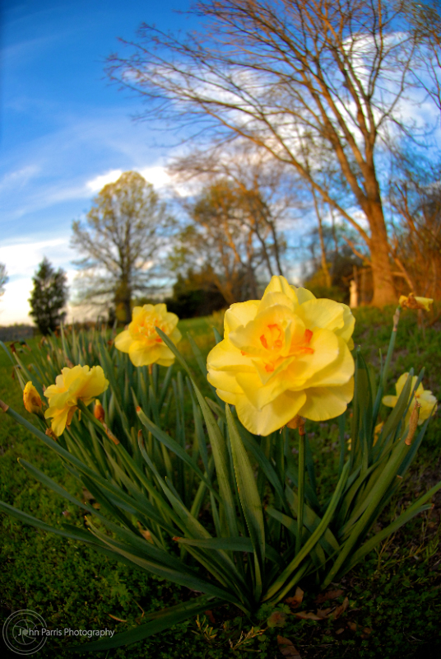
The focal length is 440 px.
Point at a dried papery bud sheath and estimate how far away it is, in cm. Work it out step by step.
Position in the image: (413, 423)
Opposite edges: (408, 446), (417, 400)
Size in the image = sqrt((417 - 408)^2 + (446 - 400)^2) = 47 px
Physical size: about 4.2 cm
Distance = focal length * physical size / size in the image = 440 * 4.2 / 47 = 39.3 cm
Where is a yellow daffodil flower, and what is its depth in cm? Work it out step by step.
Position in the image: (285, 358)
Opposite edges: (225, 401), (349, 309)
Size in the image = sqrt((349 - 225)^2 + (401 - 309)^2) = 154 px
Physical size: about 10.8 cm
Distance = focal length * physical size / size in the image = 440 * 10.8 / 154 = 30.9 cm
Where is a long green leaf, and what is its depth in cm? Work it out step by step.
Position in the image: (248, 498)
Opposite edges: (227, 404), (258, 599)
Size in the image = sqrt((258 - 227)^2 + (599 - 404)^2) = 197 px
Physical size: about 18.7 cm
Distance = focal length * physical size / size in the image = 440 * 18.7 / 197 = 41.8 cm
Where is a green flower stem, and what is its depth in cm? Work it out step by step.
Position in the image: (370, 508)
Opposite edges: (324, 587), (403, 437)
Size in the image = sqrt((403 - 324)^2 + (587 - 437)^2) = 170 px
Physical size: about 17.1 cm
Distance = focal length * physical size / size in the image = 440 * 17.1 / 170 = 44.3 cm
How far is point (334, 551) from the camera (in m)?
0.476
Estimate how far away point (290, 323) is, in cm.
30.2
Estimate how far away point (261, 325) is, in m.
0.308
